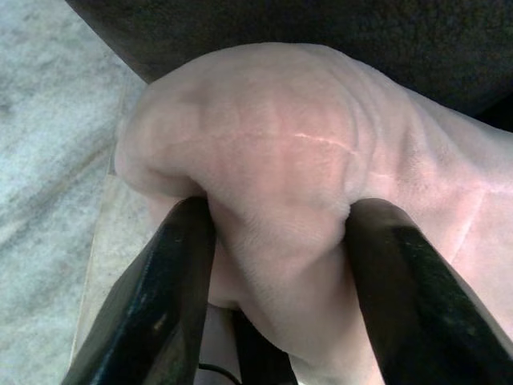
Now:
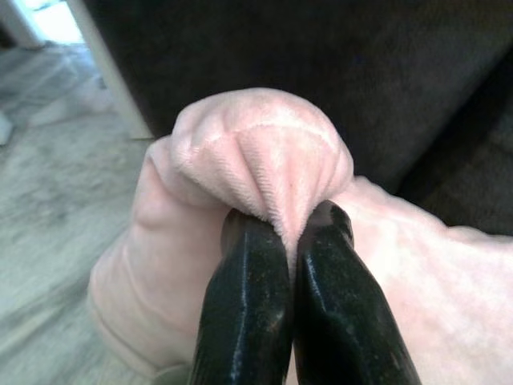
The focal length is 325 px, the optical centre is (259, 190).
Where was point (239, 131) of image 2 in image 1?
moved
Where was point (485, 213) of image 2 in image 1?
out of view
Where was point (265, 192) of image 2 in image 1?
moved
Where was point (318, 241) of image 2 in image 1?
on the gripper
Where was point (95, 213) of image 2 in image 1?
[46, 105]
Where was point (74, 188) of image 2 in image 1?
[11, 67]
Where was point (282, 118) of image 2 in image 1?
moved
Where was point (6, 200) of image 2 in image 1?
out of view
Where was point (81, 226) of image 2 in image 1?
[30, 122]
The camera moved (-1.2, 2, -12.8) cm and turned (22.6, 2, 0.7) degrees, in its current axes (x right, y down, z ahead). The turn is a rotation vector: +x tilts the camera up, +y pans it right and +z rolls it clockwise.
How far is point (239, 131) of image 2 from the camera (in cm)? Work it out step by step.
In image 1: it moved, so can't triangulate
Estimated depth ≈ 7.8 cm
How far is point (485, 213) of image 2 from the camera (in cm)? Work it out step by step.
In image 1: out of view, so can't triangulate
Estimated depth ≈ 21.5 cm
